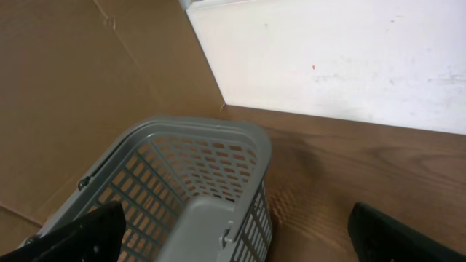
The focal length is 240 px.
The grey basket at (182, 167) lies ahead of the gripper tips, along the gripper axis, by 0.362 metres.
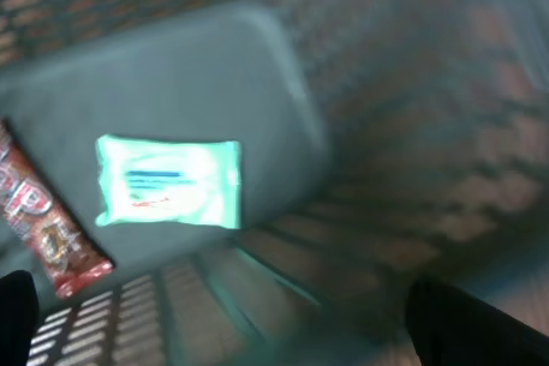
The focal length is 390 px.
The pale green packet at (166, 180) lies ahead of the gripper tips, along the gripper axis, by 0.257 metres.
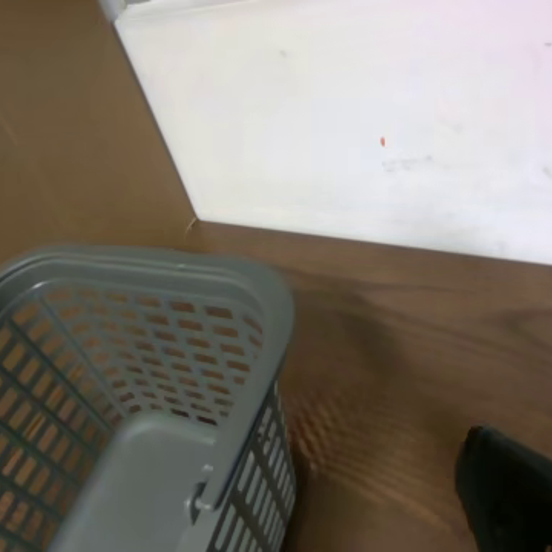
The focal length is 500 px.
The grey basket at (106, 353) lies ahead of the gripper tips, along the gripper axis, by 0.361 metres.
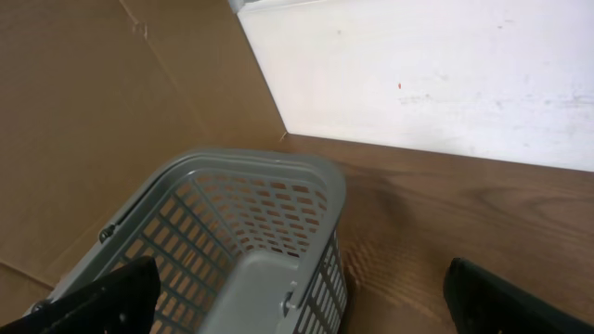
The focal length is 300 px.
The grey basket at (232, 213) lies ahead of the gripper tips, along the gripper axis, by 0.361 metres.
